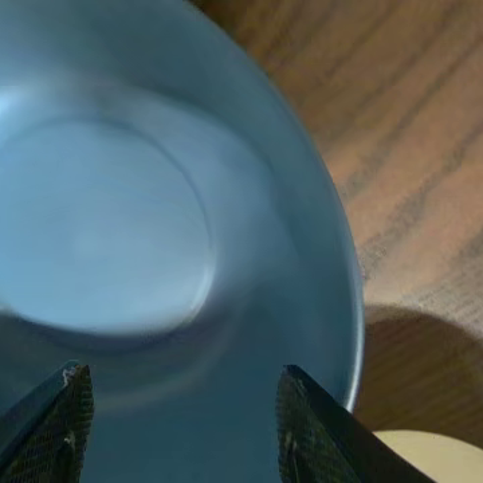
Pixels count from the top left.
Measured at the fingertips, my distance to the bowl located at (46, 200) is 9 cm.
